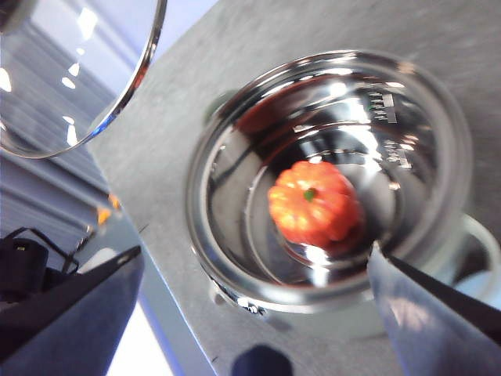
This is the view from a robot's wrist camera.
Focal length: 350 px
The orange pumpkin @ (315, 204) is at a depth of 30 cm.
Horizontally, the orange pumpkin @ (315, 204) is offset from the gripper to the right.
